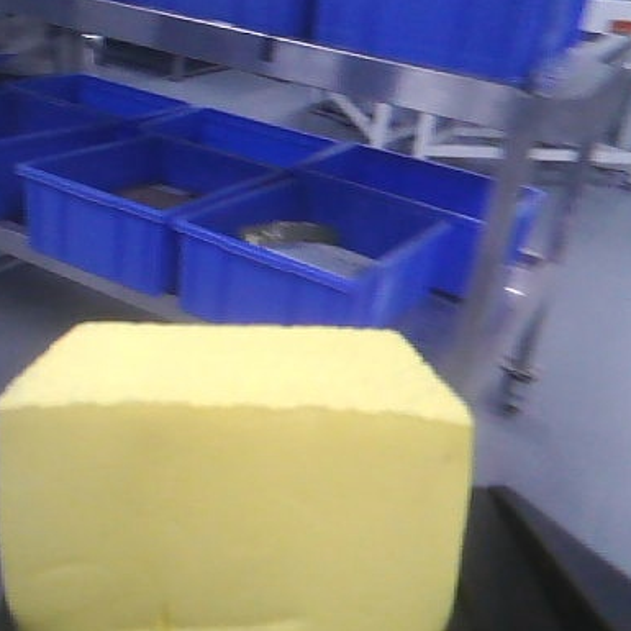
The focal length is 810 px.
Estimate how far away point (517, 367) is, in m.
1.939
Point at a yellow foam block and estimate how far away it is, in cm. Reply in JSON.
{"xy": [233, 502], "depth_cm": 8.4}
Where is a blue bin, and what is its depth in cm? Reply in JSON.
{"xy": [495, 18], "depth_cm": 112.7}
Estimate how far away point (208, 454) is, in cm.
8.3
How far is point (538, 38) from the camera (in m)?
1.124
